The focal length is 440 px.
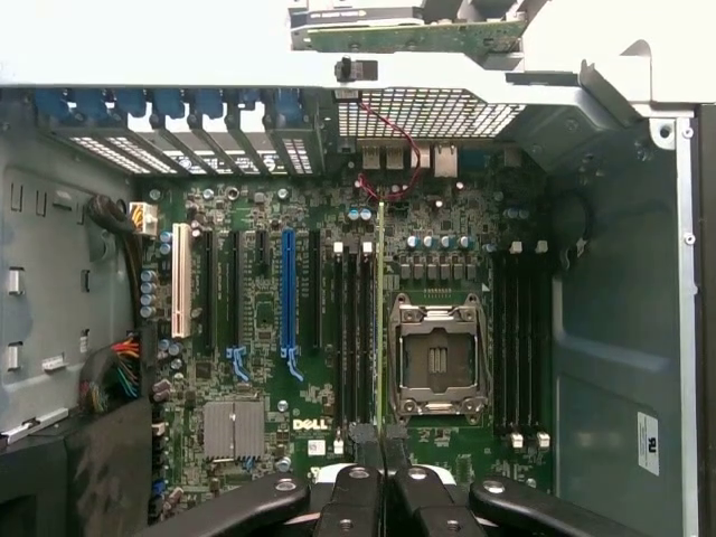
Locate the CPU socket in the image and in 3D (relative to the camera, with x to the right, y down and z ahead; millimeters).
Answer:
[436, 358], at (63, 67, 346)

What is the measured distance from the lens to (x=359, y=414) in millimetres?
343

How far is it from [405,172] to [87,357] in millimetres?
261

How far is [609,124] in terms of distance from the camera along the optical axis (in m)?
0.220

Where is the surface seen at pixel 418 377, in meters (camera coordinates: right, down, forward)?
(0.048, 0.081, 0.345)

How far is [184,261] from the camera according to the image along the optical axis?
0.333 m

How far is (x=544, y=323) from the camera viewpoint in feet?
1.150

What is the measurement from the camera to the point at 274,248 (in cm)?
34.8

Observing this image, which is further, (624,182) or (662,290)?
(624,182)

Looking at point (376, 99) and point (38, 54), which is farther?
point (376, 99)

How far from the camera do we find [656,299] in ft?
0.766

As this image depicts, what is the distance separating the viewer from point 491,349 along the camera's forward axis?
0.349m

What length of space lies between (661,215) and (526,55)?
174mm

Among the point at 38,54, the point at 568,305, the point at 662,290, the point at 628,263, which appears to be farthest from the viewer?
the point at 568,305

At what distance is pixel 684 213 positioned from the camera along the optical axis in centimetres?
20.4

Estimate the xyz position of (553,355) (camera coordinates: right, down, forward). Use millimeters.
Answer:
(156, 65, 348)

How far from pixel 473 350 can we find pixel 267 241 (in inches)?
7.19

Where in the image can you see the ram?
[380,313]

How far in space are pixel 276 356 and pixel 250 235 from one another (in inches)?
3.83
